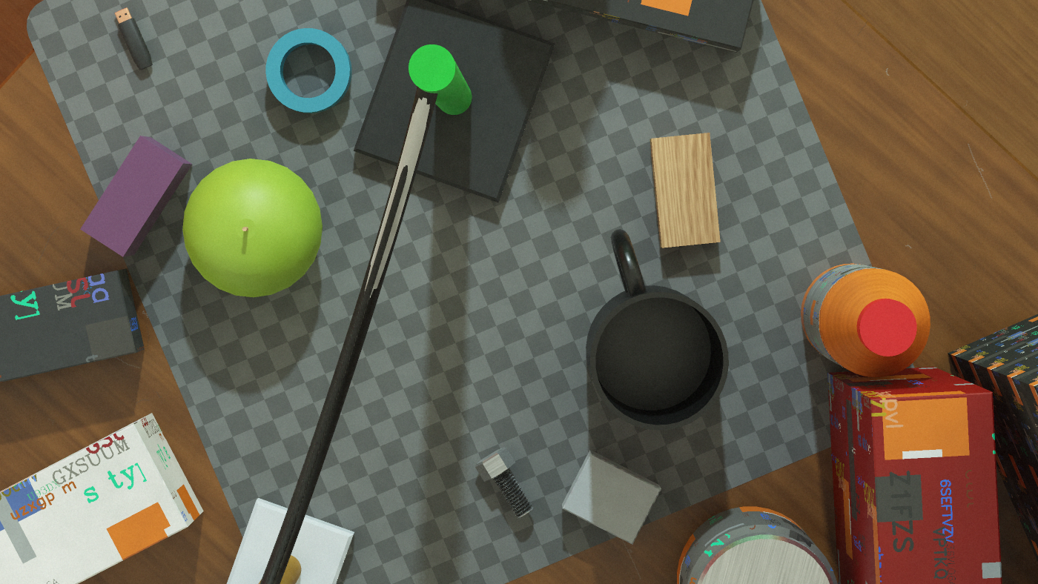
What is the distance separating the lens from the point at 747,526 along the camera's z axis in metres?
1.508

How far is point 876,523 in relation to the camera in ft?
4.593

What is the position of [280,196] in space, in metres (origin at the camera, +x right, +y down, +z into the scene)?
(-0.133, -0.053, 1.528)

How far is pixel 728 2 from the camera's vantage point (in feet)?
5.089

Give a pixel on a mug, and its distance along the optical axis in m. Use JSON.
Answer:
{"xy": [655, 350], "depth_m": 1.592}

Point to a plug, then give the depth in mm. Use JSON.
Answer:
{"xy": [133, 39], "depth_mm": 1582}

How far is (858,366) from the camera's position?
4.837 ft

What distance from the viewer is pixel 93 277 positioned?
5.117 ft

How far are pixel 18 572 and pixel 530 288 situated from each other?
13.18 inches

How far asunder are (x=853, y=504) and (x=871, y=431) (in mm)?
111

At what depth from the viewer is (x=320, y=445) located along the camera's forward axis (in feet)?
4.639

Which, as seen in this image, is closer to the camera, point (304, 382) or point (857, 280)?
point (857, 280)

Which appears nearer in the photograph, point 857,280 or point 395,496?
point 857,280

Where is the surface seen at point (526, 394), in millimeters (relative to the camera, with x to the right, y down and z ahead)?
(5, 60, 1598)

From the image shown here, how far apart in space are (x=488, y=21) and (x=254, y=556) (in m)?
0.339

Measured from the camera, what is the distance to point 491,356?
159.7cm

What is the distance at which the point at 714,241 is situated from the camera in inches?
62.06

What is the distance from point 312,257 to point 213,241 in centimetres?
5.9
